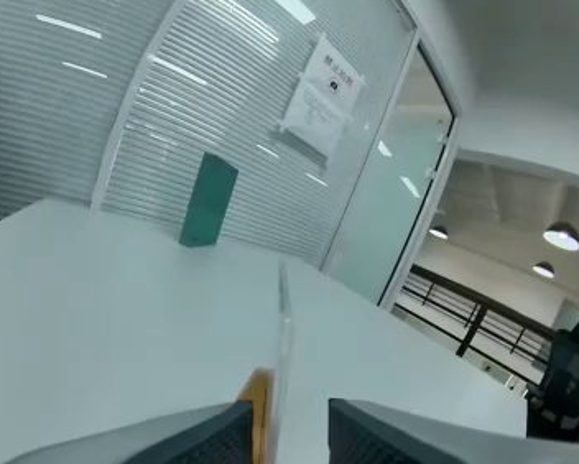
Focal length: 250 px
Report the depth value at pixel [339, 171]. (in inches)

around 50.3 inches

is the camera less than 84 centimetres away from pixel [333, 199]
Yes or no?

no

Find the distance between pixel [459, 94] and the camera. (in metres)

around 1.780 metres

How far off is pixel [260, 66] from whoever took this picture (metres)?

around 0.897 metres

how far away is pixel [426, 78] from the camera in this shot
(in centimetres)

around 159.3 centimetres

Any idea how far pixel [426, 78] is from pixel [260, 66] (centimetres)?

around 139.6 centimetres

